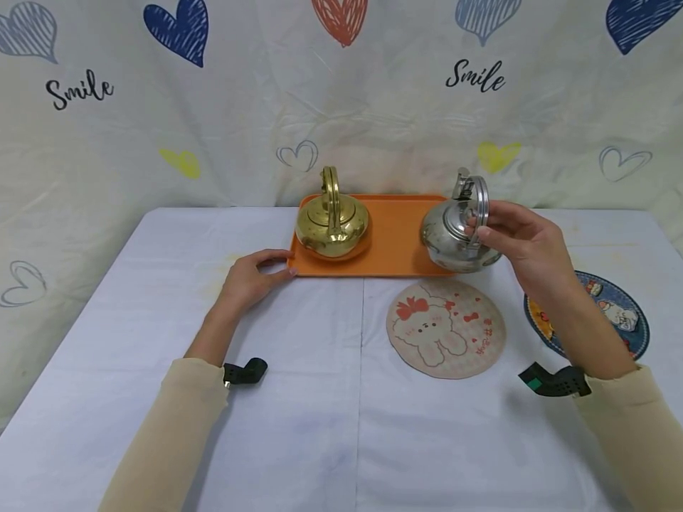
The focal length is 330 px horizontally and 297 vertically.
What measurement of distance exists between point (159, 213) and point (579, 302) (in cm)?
73.2

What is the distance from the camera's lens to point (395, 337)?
1.619ft

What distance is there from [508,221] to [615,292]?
290 mm

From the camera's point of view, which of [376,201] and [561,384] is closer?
[561,384]

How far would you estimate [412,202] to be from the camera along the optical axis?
65.2 cm

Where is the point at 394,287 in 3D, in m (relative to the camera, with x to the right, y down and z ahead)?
(0.089, 0.059, 0.552)

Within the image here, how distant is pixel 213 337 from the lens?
0.441 metres

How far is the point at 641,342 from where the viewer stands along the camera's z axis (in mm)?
445

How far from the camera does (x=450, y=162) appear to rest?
0.606 metres

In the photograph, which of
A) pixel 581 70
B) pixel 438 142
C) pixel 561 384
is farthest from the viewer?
pixel 438 142

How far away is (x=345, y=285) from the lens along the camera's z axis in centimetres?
56.7

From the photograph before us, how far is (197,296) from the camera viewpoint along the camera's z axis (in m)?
0.599

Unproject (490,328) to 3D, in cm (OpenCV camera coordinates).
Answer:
(22.4, 12.2, 48.5)

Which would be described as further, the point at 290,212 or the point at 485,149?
the point at 290,212

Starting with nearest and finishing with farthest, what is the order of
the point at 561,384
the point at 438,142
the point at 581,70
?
the point at 561,384 < the point at 581,70 < the point at 438,142

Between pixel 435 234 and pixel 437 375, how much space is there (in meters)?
0.220

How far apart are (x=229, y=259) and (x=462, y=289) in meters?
0.422

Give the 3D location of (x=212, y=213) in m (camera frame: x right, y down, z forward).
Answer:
(-0.258, -0.096, 0.705)

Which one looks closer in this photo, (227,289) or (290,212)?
(227,289)

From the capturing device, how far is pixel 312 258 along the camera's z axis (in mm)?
591

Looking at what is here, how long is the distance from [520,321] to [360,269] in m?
0.270

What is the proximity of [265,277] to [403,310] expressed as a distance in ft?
0.717

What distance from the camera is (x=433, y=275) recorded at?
55.6 centimetres
